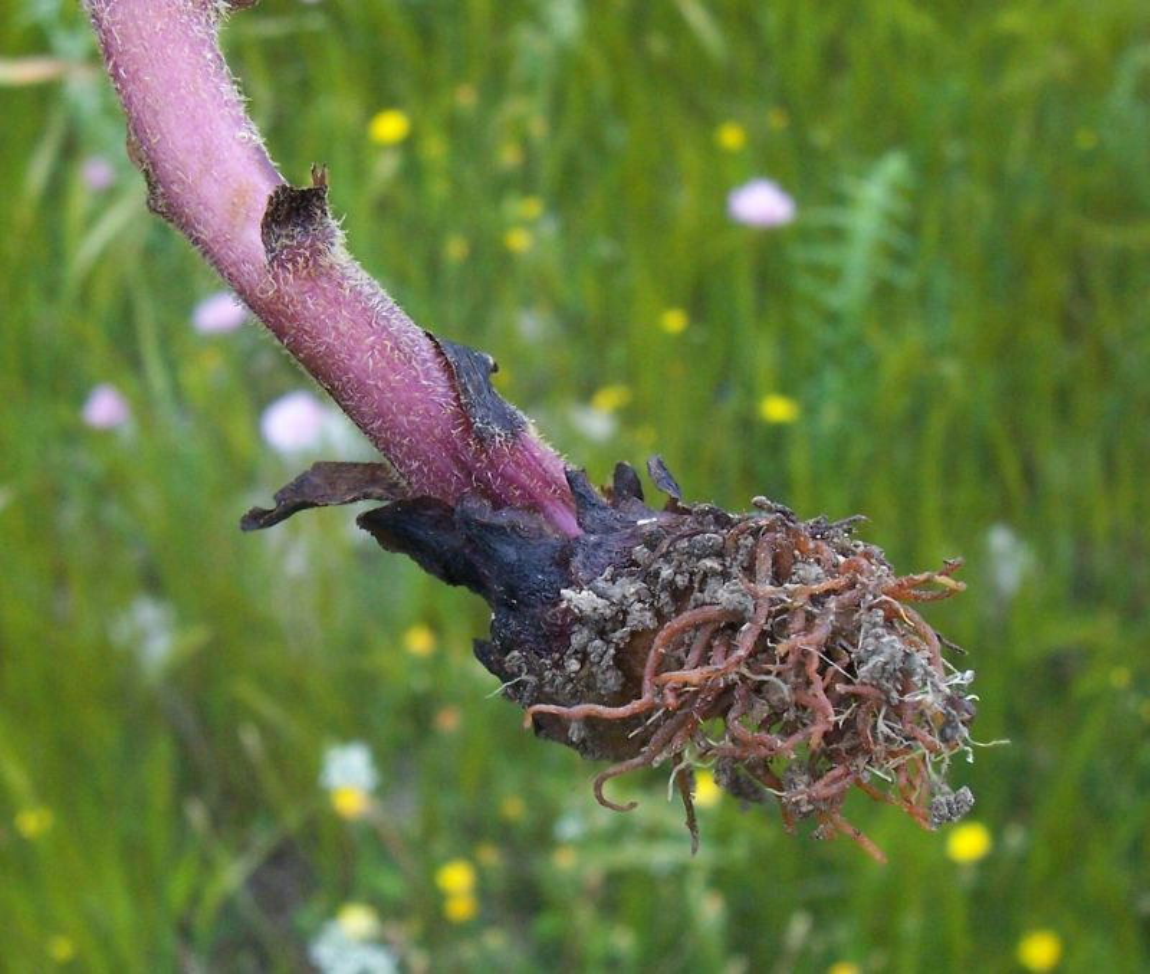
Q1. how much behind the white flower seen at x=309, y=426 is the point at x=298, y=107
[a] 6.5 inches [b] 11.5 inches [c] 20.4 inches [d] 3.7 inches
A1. d

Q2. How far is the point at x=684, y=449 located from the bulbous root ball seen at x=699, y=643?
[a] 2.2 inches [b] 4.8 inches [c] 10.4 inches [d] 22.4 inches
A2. c

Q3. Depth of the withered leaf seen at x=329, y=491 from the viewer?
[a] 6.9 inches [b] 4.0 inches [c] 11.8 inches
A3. a

